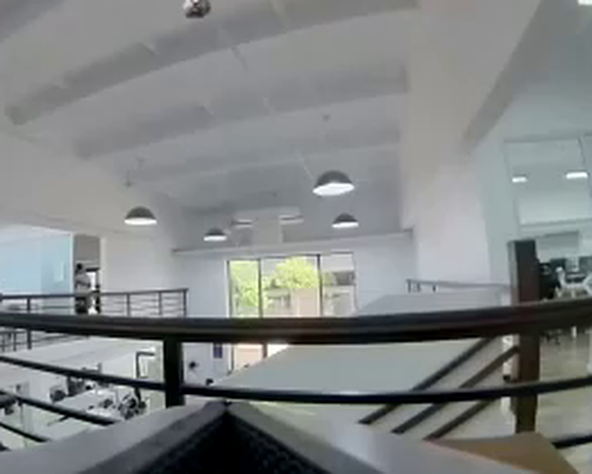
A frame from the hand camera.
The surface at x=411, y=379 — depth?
2.4 m

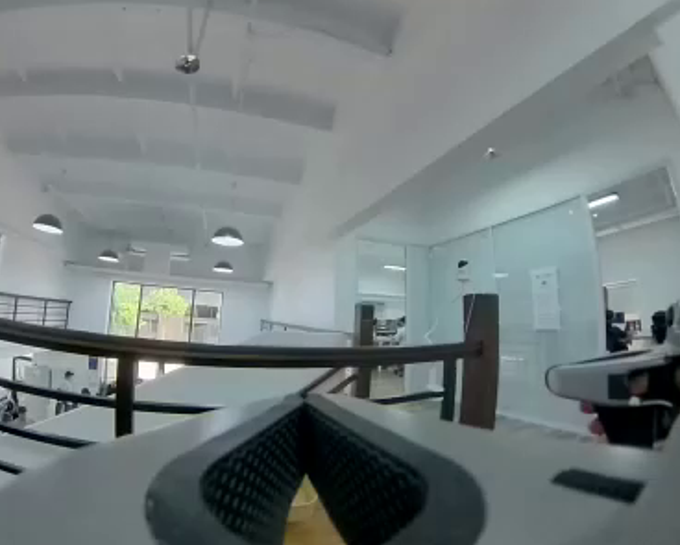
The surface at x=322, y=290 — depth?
4.5 m

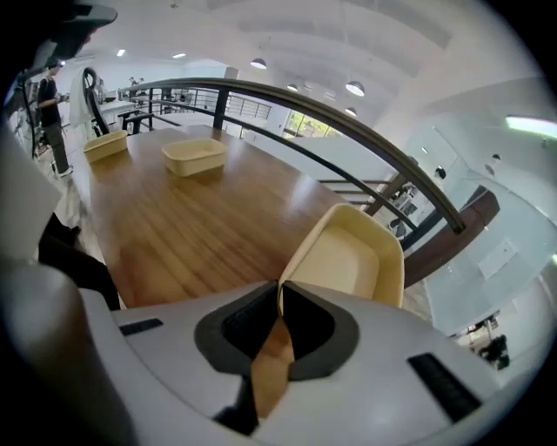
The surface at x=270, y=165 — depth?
0.5 m

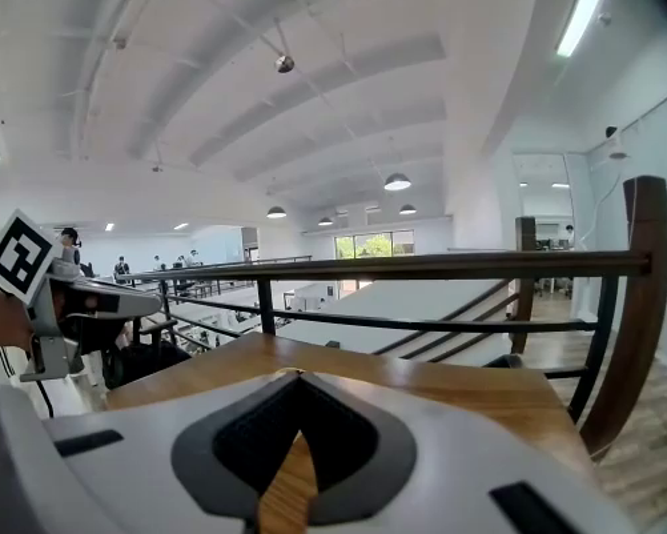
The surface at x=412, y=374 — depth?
0.5 m

